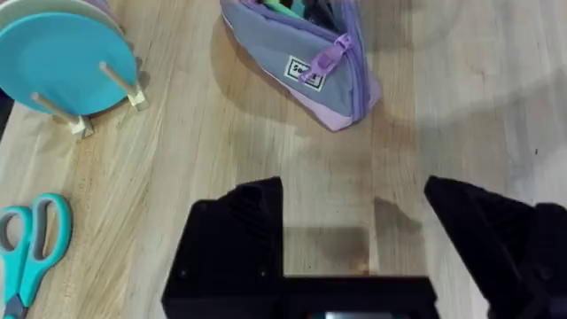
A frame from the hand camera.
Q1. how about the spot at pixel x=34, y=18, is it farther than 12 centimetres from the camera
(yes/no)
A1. Yes.

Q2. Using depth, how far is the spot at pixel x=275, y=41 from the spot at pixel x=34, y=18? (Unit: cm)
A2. 19.5 centimetres.

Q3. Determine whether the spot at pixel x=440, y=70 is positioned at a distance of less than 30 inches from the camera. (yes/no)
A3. Yes.

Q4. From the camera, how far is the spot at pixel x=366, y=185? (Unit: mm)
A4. 326 millimetres.

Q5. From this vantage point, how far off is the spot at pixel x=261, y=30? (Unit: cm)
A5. 29.8 centimetres.

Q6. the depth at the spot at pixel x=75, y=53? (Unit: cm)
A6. 29.2 centimetres.

